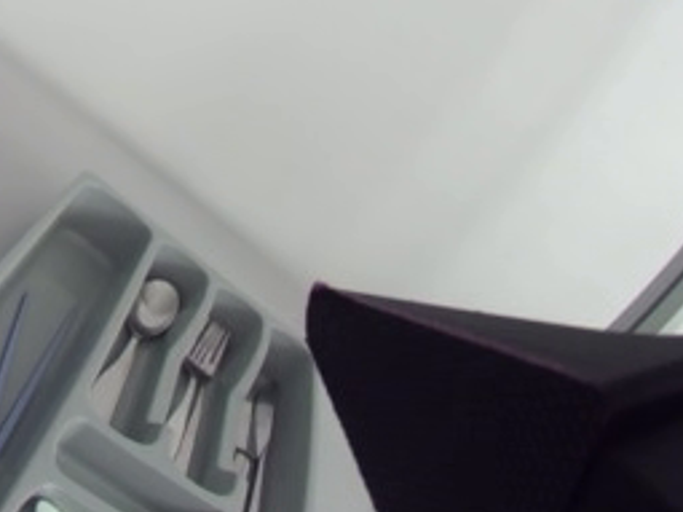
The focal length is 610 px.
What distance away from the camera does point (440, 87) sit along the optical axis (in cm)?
77.0

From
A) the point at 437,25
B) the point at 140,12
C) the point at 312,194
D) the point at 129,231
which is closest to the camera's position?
the point at 129,231

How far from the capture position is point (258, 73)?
0.729 metres

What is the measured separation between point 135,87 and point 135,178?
123 millimetres

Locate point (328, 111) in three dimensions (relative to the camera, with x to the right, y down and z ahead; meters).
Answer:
(-0.014, -0.182, 0.765)

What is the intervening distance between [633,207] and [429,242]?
1.156 ft

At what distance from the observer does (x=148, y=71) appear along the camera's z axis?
0.707 meters

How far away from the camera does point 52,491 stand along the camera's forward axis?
0.282m

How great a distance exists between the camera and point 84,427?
0.325 meters

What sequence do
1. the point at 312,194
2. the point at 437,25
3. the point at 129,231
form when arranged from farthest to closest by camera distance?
the point at 312,194
the point at 437,25
the point at 129,231

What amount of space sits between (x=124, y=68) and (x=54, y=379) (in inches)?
18.50

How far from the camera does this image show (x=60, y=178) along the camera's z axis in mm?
564

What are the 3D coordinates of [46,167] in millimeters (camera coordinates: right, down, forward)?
(-295, -86, 558)

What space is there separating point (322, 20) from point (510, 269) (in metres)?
0.463

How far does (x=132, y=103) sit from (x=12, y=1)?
0.209m

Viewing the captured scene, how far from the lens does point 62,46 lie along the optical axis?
2.216ft

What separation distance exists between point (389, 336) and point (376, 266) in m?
0.796

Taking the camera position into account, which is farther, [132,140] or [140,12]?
[132,140]

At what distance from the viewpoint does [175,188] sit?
76.6 cm

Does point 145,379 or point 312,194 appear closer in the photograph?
point 145,379

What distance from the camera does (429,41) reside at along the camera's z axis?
2.429 feet

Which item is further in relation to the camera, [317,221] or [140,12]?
[317,221]

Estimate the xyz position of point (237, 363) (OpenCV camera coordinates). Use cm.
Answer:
(-8.8, 9.5, 52.9)
